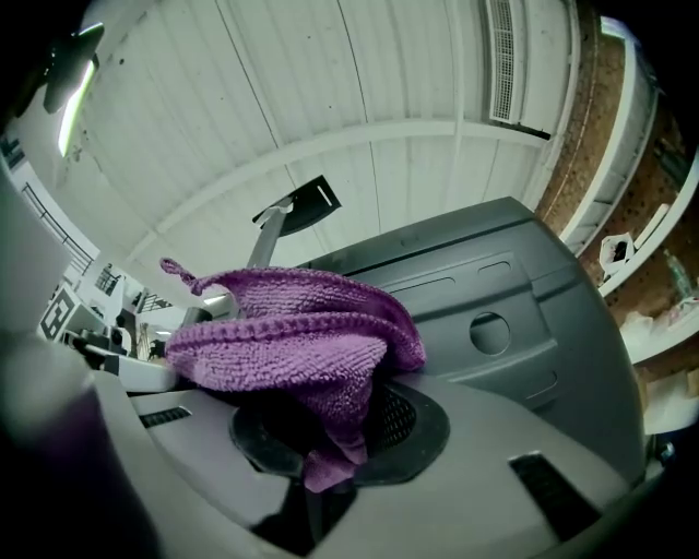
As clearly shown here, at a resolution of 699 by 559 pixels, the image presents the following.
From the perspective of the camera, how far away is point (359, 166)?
1.232m

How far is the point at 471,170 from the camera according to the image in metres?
1.188

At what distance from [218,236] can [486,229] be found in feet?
7.639

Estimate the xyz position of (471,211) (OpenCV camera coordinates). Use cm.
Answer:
(26.7, -15.0, 28.7)

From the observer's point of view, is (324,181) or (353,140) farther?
(353,140)

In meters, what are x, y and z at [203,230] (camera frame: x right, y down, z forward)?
(-1.694, -0.601, 1.551)

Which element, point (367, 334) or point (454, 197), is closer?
point (367, 334)

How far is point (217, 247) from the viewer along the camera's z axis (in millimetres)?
1789

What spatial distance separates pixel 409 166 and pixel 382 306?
1.618m

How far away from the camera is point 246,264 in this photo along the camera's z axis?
209.0cm

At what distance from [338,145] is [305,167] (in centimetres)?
38.0

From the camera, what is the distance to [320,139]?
2.995ft

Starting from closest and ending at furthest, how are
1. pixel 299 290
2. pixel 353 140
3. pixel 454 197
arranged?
1. pixel 299 290
2. pixel 353 140
3. pixel 454 197

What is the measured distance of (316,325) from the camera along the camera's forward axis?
6.7cm

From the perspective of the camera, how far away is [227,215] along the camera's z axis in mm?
1467

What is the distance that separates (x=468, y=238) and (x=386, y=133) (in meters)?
1.142

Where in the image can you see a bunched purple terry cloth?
(286, 328)

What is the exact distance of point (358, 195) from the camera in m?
1.467
